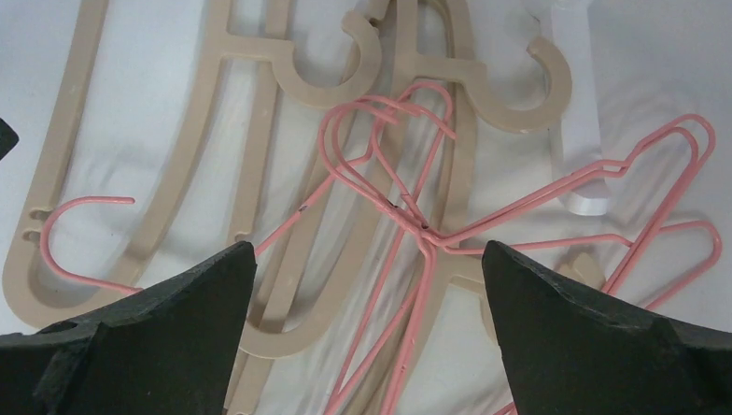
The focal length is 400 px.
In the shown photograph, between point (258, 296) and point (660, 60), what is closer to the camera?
point (258, 296)

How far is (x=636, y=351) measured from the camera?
6.3 cm

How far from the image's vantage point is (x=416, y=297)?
279 mm

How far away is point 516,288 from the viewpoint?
0.113m

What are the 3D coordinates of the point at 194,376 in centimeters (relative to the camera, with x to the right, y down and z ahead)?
(-4.2, 4.1, 9.8)

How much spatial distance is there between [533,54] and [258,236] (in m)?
0.247

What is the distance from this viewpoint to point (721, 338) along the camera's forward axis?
63 millimetres

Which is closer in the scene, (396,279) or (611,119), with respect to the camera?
(396,279)

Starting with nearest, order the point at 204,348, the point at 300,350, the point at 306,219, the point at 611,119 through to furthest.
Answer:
the point at 204,348 → the point at 300,350 → the point at 306,219 → the point at 611,119

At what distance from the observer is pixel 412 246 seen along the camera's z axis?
29.1cm

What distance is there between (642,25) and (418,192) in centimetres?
24.3

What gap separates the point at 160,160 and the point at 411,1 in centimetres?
22.1

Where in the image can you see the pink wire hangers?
(423, 228)

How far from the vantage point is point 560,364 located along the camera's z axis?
0.289ft

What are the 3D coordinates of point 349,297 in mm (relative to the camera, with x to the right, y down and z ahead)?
(-11, 63, 283)

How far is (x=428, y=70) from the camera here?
295mm

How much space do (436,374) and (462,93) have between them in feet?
0.669

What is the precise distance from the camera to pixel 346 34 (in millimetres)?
313
